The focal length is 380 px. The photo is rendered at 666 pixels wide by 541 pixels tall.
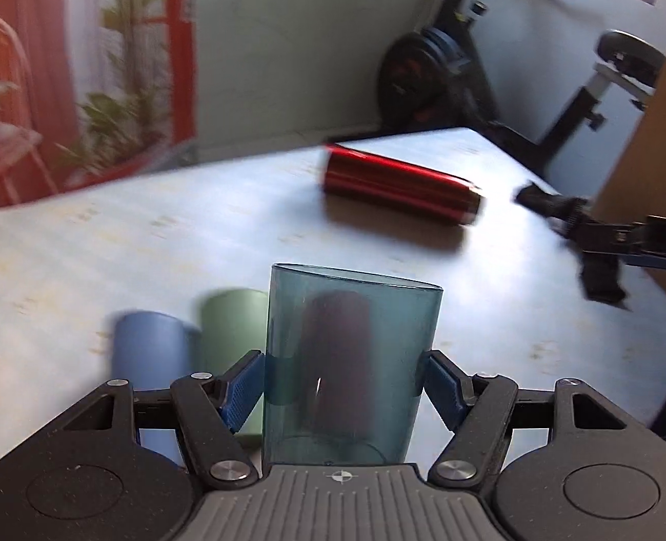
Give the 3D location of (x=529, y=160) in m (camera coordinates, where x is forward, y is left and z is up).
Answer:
(0.981, -0.572, 0.321)

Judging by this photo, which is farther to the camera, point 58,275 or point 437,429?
point 58,275

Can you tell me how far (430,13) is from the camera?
1.33 m

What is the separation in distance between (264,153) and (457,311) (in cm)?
126.6

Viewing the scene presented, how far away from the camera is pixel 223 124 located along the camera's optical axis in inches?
54.71

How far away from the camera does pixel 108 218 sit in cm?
40.3

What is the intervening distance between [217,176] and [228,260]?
15.9 centimetres

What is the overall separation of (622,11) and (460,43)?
568 millimetres

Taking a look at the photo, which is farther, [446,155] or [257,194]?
[446,155]

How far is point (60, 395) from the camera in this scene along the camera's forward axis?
0.25 metres

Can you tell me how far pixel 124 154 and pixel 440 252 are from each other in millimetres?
855

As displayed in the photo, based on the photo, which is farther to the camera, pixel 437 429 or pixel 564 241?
pixel 564 241

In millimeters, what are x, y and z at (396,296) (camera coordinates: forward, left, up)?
(115, -19, -8)

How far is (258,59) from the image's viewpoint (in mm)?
1262

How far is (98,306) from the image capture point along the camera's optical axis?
320 millimetres

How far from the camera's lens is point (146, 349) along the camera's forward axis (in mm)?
231

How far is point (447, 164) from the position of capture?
0.58m

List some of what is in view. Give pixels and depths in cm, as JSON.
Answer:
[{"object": "blue cup", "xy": [150, 351], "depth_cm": 23.3}, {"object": "green cup", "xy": [231, 324], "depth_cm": 25.6}, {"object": "translucent teal cup", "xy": [350, 366], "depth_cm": 11.5}]
